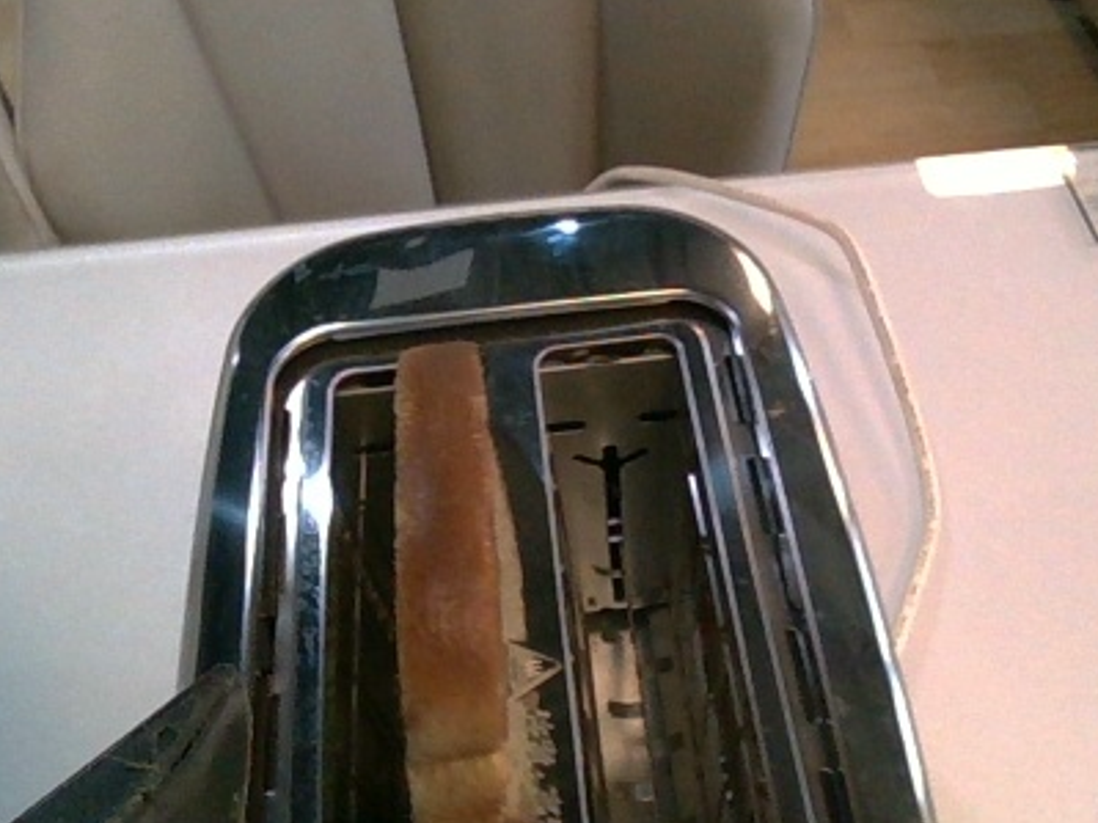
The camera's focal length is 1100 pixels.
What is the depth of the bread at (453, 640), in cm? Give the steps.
Real size ≈ 2.0 cm
Endpoints: (398, 641), (508, 640)
Apparent size = √((508 − 398)² + (641 − 640)²) = 110 px
Distance from the camera = focal length × real size / apparent size = 1100 × 2.0 / 110 = 20.0 cm
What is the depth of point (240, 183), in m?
0.726
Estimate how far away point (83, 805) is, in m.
0.078
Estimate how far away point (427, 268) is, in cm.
30.2
